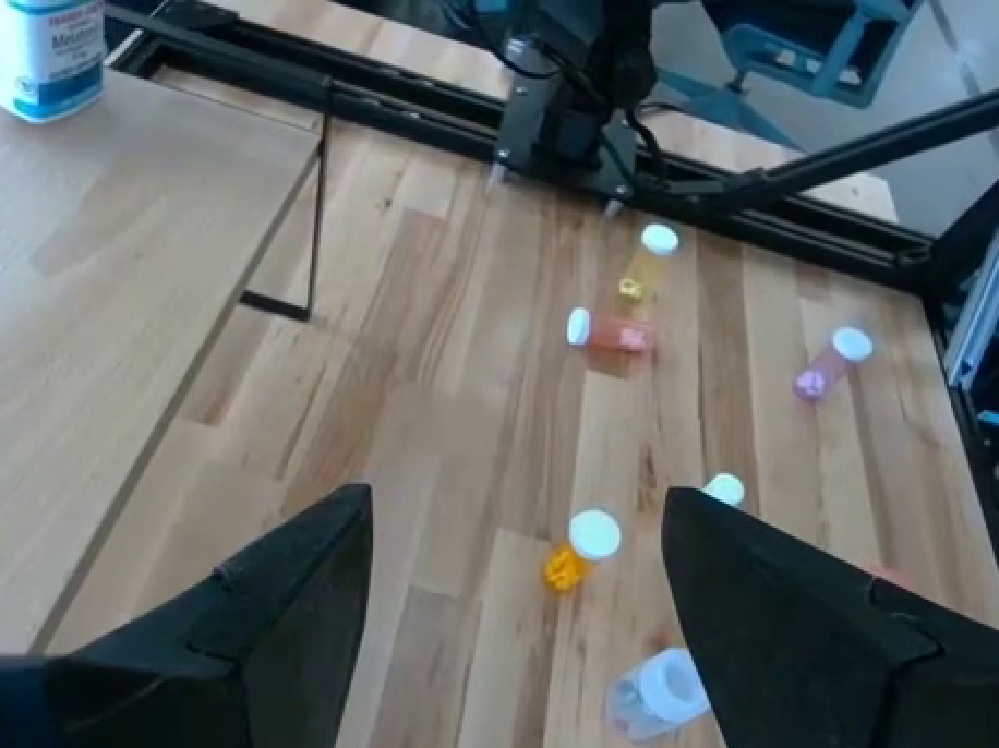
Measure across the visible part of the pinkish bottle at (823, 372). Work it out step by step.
Physical span ≈ 6.5 cm
Edge pixels: (799, 396), (863, 333)
Span in pixels = √((863 − 799)² + (396 − 333)²) = 90 px
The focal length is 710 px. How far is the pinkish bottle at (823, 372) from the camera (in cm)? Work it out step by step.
Distance from the camera = focal length × physical span / span in pixels = 710 × 6.5 / 90 = 51.3 cm
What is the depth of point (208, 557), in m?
0.384
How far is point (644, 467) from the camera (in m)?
0.481
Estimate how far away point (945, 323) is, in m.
0.646
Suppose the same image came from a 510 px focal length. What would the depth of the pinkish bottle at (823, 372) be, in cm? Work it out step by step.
Distance from the camera = focal length × physical span / span in pixels = 510 × 6.5 / 90 = 36.8 cm
